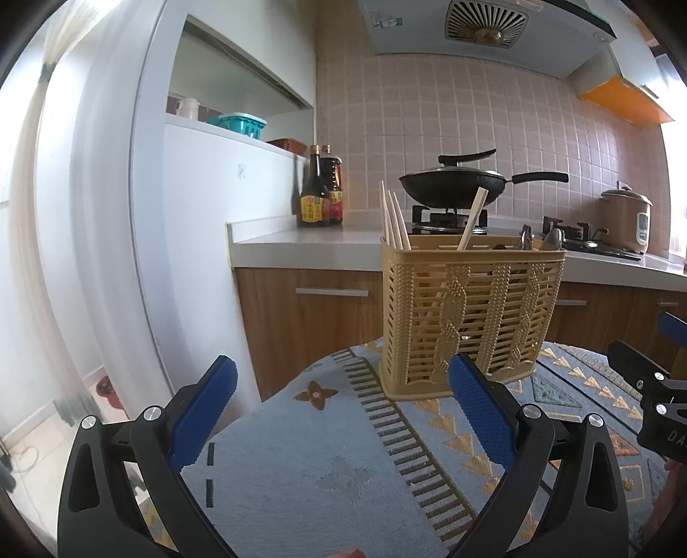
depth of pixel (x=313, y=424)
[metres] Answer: Roughly 0.210 metres
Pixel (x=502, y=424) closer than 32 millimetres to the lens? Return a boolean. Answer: False
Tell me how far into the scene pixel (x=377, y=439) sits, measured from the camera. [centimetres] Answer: Roughly 19.1 centimetres
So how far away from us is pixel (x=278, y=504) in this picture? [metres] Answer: Roughly 0.130 metres
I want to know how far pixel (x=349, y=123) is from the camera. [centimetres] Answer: Roughly 92.4 centimetres
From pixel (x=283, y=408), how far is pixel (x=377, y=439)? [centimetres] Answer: Roughly 9.5 centimetres
